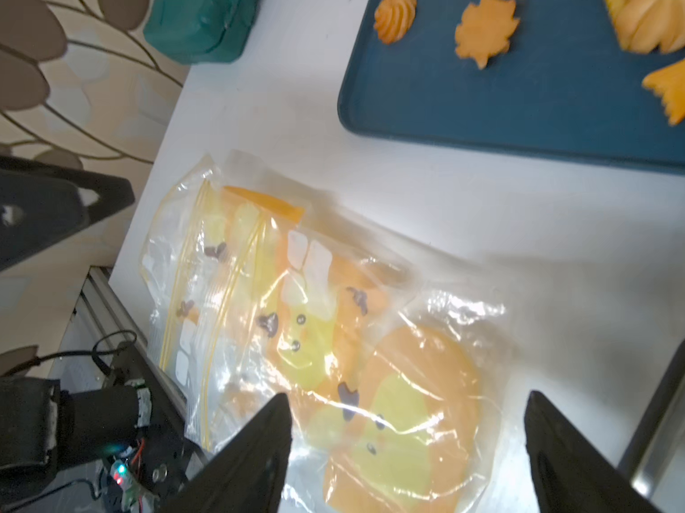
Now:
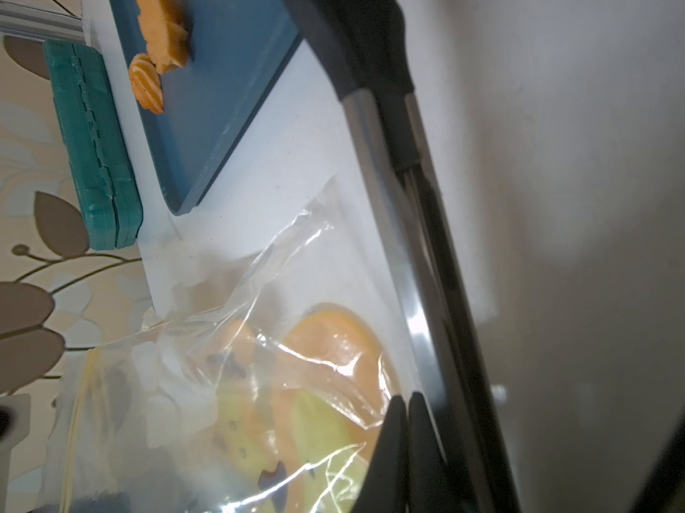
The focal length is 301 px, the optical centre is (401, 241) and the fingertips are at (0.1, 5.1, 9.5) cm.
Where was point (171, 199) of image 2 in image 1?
[344, 110]
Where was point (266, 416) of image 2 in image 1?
[363, 358]
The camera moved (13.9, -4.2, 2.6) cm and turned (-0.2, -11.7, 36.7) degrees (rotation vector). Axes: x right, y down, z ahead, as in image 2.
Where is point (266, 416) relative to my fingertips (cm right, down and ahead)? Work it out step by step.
Same point in image 1: (363, 358)
Lens distortion: small
Corrected for the turn = (363, 358) rotated by (0.2, 11.7, -36.7) degrees = (499, 339)
Parallax in x = 499 − 266 = 233 px
Pixels from centre = 499 − 401 = 98 px
Depth = (focal length × move right − pixels from centre × move ahead) / parallax = (301 × 13.9 − 98 × 2.6) / 233 = (4183.9 − 254.8) / 233 = 3929.1 / 233 = 16.9 cm
Right of the camera ≈ -7.6 cm
Down from the camera ≈ 9.3 cm
Offset = (right, down, depth) − fingertips = (-7.6, 9.3, 16.9) − (0.1, 5.1, 9.5) = (-7.7, 4.2, 7.4) cm
Between the fingers? no
